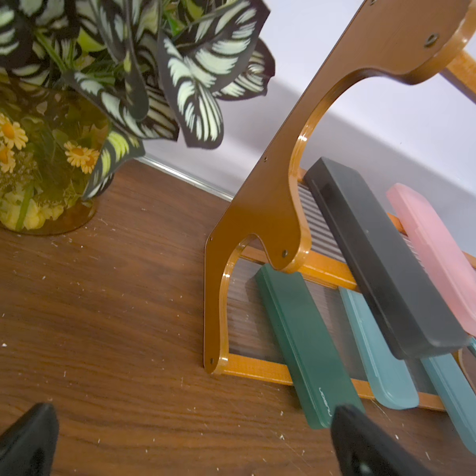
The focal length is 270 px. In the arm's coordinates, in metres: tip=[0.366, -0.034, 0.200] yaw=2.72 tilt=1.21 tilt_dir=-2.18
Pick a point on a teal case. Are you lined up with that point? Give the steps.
Teal case: at (322, 382)
Going straight down, the gripper lands at: (104, 461)
Offset right in the picture ≈ 0.215 m
Offset up in the picture ≈ 0.072 m
Picture right, in the arm's axes = (cos(yaw), sin(yaw)) = (cos(2.72), sin(2.72)) = (-0.912, 0.409)
Picture up, in the arm's axes = (-sin(yaw), cos(yaw)) = (-0.409, -0.912)
Move = offset right × picture right + offset up × picture up = 0.215 × (-0.912, 0.409) + 0.072 × (-0.409, -0.912) = (-0.226, 0.022) m
Goal = tip + move = (0.366, -0.034) + (-0.226, 0.022) = (0.140, -0.012) m
Distance to move = √((-0.226)² + 0.022²) = 0.227 m
Lined up (within 0.02 m)? 0.227 ≥ 0.02, so no
